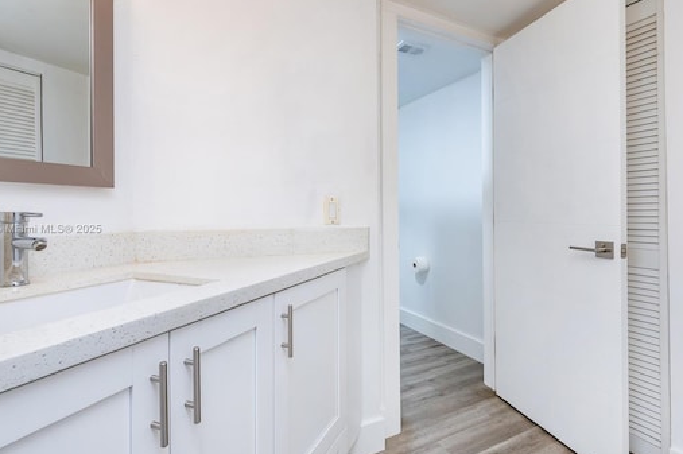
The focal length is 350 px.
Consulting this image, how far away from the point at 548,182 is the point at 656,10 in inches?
31.8

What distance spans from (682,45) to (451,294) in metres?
2.08

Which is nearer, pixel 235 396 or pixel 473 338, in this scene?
pixel 235 396

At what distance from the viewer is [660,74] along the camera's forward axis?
1396 mm

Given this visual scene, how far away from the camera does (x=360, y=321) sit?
62.7 inches

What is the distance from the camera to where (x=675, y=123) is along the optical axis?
1347 millimetres

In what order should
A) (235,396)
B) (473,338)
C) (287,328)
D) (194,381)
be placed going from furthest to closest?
(473,338) → (287,328) → (235,396) → (194,381)

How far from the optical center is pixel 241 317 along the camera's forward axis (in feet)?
2.69

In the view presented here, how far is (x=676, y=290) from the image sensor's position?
52.9 inches

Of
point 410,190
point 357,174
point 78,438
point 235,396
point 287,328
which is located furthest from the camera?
point 410,190

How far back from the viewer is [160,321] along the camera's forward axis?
61 centimetres

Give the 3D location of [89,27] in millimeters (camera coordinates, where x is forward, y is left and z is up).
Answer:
(1146, 784, 624)

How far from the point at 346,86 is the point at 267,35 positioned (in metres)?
0.39

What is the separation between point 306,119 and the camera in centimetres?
155

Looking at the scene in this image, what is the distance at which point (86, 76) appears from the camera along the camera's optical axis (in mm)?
1138

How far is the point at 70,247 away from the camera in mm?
1088

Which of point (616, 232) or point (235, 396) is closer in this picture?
point (235, 396)

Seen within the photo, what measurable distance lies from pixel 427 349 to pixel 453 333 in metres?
0.25

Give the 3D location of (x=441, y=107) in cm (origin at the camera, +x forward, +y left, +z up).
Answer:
(303, -88, 105)

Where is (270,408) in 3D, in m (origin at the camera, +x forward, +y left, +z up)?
(0.91, 0.18, -0.47)

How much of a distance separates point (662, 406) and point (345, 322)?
1.38 metres

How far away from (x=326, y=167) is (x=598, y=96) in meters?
1.19

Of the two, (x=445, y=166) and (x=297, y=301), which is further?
(x=445, y=166)
